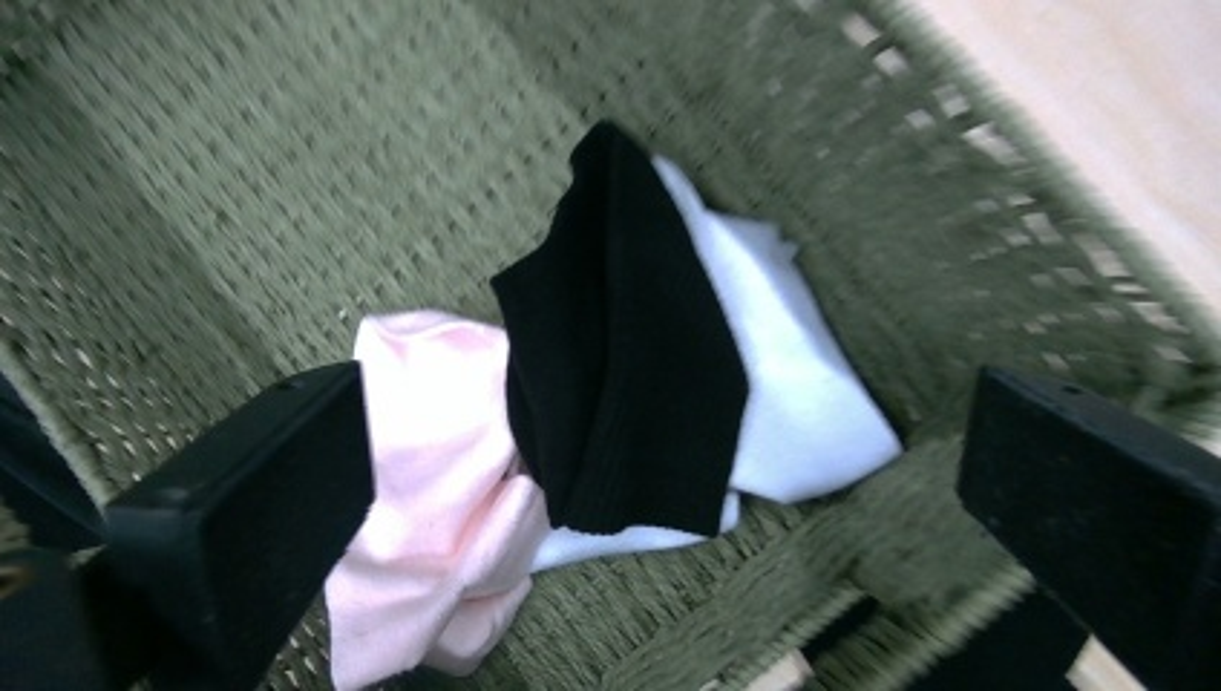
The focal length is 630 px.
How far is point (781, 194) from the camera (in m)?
0.26
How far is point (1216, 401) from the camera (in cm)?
13.3
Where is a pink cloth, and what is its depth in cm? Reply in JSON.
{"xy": [430, 577], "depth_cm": 21.1}
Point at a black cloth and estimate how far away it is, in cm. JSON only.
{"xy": [626, 395], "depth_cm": 19.0}
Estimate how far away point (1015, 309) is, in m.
0.18
